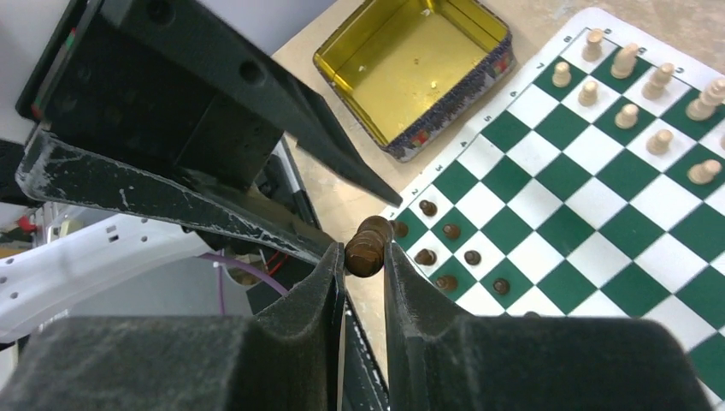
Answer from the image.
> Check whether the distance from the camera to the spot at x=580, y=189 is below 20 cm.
no
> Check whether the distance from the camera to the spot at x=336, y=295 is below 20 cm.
yes
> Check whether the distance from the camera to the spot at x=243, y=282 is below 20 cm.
no
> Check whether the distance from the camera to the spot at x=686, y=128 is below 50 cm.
yes
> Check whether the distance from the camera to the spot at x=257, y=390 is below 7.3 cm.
yes
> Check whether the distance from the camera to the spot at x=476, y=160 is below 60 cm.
yes
